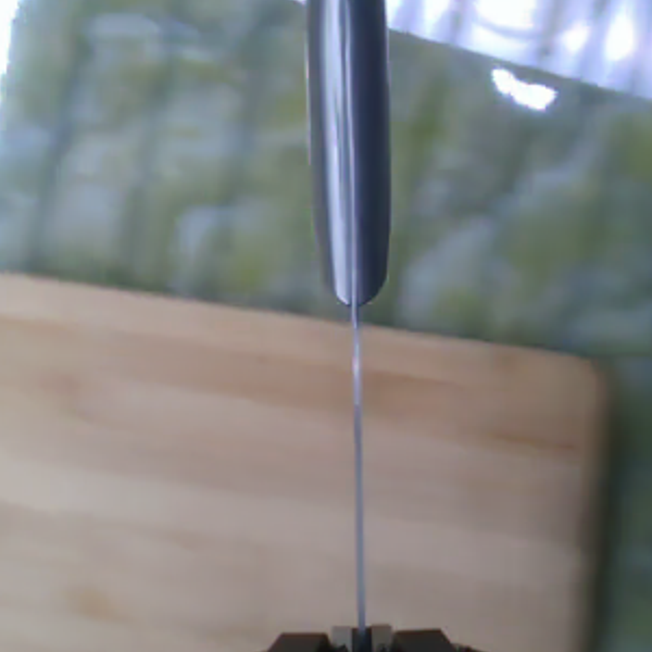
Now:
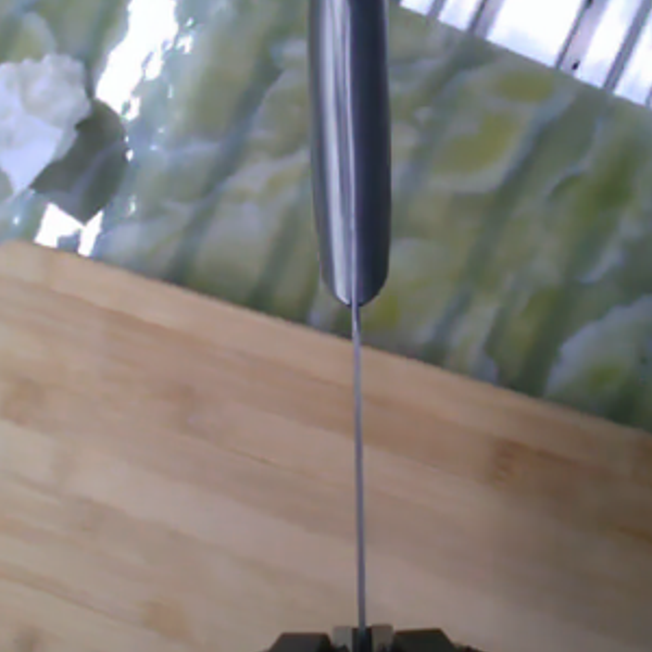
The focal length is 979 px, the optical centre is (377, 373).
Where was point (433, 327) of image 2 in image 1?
[288, 277]
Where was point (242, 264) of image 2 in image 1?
[94, 243]
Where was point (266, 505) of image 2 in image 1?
[163, 471]
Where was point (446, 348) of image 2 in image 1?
[308, 297]
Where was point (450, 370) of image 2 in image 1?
[321, 317]
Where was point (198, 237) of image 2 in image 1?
[45, 225]
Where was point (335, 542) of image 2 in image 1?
[235, 493]
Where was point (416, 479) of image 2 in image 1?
[299, 422]
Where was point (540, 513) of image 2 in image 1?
[415, 432]
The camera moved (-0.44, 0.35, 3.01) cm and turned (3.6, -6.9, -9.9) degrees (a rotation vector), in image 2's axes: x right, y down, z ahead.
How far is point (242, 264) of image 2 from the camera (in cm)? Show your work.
Match in image 1: (94, 243)
Lens distortion: small
With the camera's turn undone = (94, 243) rotated by (-3.6, 6.9, 9.9) degrees = (239, 272)
Parallax in y = 272 - 264 = 8 px, too small to triangulate
Depth ~ 43.0 cm
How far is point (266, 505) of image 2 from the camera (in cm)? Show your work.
Match in image 1: (163, 471)
Lens distortion: small
With the camera's turn undone = (163, 471) rotated by (-3.6, 6.9, 9.9) degrees = (264, 503)
Parallax in x = 264 - 266 = -2 px, too small to triangulate
Depth ~ 41.0 cm
